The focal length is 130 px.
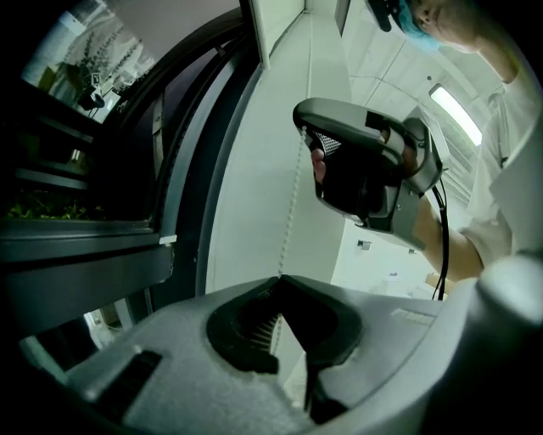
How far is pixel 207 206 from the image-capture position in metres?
0.189

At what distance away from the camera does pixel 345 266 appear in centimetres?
164.4

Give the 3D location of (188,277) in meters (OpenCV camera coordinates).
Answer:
(-0.151, 0.108, 0.190)

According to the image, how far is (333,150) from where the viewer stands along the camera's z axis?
0.388 feet

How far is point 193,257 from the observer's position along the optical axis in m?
0.188

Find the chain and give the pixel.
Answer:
(293, 204)

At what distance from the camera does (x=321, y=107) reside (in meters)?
0.086

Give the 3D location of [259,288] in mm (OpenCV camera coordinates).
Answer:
(-10, 51, 83)

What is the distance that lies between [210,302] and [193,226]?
15.8cm

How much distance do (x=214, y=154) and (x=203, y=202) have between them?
3.20 inches

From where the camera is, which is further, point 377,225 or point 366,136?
point 377,225

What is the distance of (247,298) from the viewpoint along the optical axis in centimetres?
6.8

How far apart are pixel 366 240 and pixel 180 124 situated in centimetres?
216.5

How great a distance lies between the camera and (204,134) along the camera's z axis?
18.9 cm

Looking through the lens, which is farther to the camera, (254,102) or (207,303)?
(254,102)

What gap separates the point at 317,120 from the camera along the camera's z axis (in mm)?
90

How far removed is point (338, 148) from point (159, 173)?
24.6 centimetres

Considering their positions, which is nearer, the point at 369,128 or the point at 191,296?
the point at 369,128
